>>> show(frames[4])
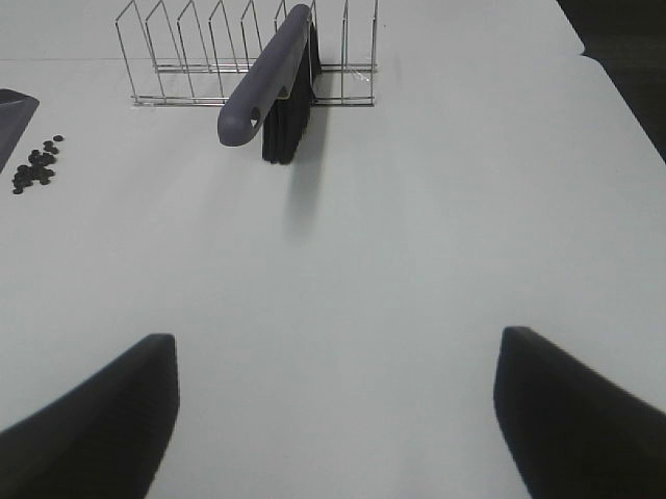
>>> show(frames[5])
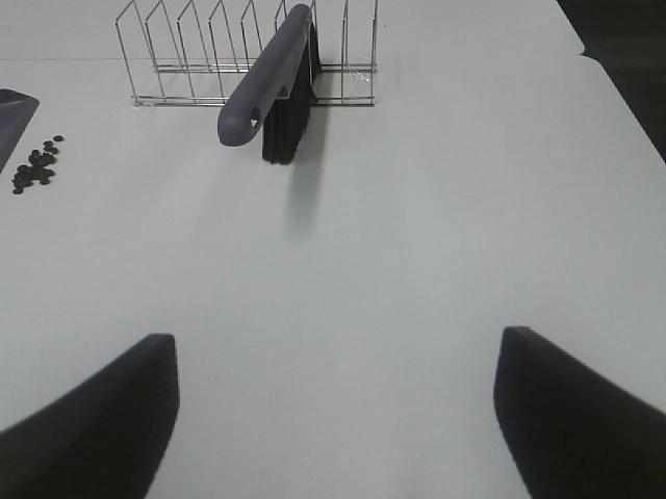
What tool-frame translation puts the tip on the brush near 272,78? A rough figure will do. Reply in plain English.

4 cm left, 3 cm up and 37 cm forward in the hand's frame.

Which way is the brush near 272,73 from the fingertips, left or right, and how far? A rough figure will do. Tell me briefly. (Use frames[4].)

About 5 cm left.

